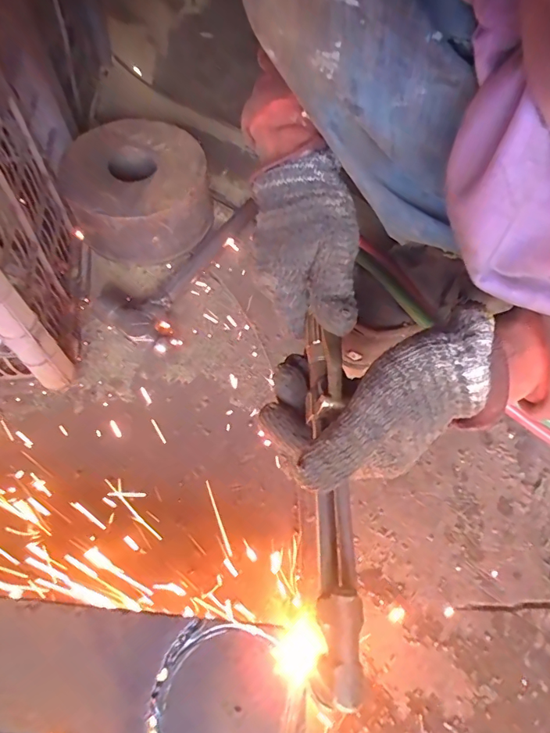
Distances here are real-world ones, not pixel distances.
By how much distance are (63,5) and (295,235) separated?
17.37 inches

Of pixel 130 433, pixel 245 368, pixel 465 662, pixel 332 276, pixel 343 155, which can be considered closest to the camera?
pixel 343 155

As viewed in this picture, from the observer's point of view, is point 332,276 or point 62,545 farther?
point 62,545

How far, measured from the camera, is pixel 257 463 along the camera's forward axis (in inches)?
17.46

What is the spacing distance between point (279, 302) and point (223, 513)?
0.211 metres

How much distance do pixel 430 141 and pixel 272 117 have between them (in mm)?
140

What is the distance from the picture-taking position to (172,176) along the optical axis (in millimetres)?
492

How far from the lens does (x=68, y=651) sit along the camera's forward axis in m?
0.297

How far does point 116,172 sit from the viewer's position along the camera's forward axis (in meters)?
0.503

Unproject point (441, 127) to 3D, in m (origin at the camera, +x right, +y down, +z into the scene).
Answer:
(0.090, -0.129, 0.244)

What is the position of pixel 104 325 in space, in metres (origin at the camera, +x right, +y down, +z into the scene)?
(-0.189, -0.046, 0.500)

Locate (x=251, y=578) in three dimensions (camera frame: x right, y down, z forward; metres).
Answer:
(-0.020, 0.185, 0.392)

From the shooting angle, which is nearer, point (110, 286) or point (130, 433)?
point (130, 433)

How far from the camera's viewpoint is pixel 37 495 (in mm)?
404

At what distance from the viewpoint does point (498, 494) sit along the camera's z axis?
1.383 ft

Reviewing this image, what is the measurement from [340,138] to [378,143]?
21 mm

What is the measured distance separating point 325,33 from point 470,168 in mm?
86

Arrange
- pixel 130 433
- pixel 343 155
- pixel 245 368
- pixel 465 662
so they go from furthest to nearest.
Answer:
pixel 245 368, pixel 130 433, pixel 465 662, pixel 343 155

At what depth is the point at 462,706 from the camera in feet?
1.121

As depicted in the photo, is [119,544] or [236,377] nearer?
[119,544]

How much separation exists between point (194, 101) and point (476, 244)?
1.933 feet

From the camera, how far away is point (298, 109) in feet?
1.095

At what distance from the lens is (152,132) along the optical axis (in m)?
0.519
